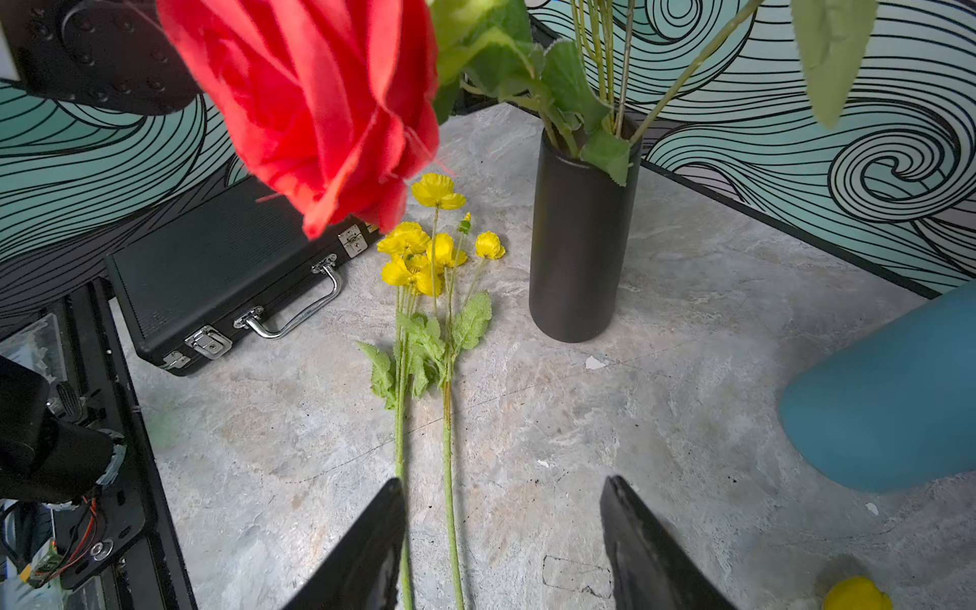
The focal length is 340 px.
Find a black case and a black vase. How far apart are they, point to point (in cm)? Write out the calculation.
Black case: pixel (229, 261), depth ≈ 41.7 cm
Black vase: pixel (584, 206), depth ≈ 25.5 cm
Offset in the image plane ≈ 39.4 cm
Depth offset = 41.7 − 25.5 = 16.2 cm
Straight-line distance = √(offset in the image plane² + depth offset²) = √(39.4² + 16.2²) = 42.6 cm
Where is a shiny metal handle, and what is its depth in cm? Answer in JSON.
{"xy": [252, 318], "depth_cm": 41.4}
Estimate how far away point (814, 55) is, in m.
0.12
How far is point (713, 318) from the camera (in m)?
0.40
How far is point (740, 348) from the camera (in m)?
0.38
